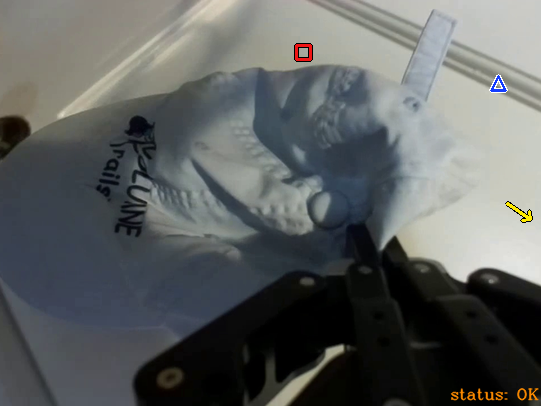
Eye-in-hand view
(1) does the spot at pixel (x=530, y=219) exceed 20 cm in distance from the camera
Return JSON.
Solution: {"value": true}
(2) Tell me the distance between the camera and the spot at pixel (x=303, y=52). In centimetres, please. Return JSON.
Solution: {"value_cm": 39.9}
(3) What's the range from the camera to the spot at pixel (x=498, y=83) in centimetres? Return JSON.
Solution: {"value_cm": 32.0}
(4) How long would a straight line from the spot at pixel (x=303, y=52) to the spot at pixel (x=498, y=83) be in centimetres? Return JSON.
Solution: {"value_cm": 17.6}
